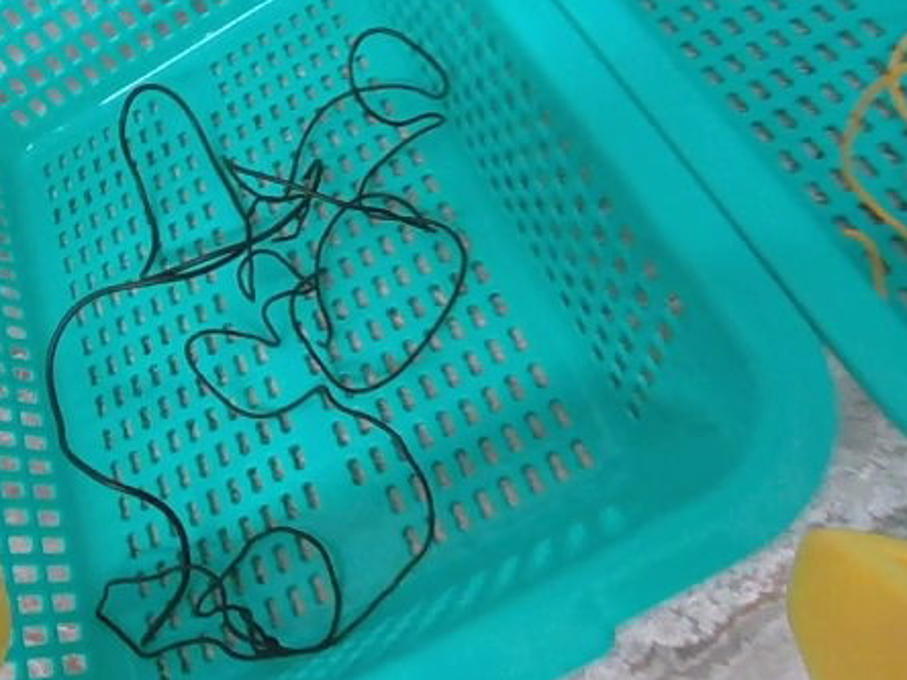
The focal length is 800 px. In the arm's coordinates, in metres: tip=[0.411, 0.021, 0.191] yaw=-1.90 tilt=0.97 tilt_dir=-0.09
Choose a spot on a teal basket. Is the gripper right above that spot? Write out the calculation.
Teal basket: pixel (615, 415)
Where the gripper would land: (514, 619)
Offset right in the picture ≈ 0.019 m
Offset up in the picture ≈ 0.065 m
Picture right, in the arm's axes = (cos(yaw), sin(yaw)) = (cos(-1.90), sin(-1.90)) = (-0.323, -0.946)
Picture up, in the arm's axes = (-sin(yaw), cos(yaw)) = (0.946, -0.323)
Move = offset right · picture right + offset up · picture up = 0.019 · (-0.323, -0.946) + 0.065 · (0.946, -0.323) = (0.055, -0.039) m
Goal = tip + move = (0.411, 0.021) + (0.055, -0.039) = (0.466, -0.018) m
Length of the move = √(0.055² + (-0.039)²) = 0.067 m
Lined up (within 0.02 m)? 0.067 ≥ 0.02, so no
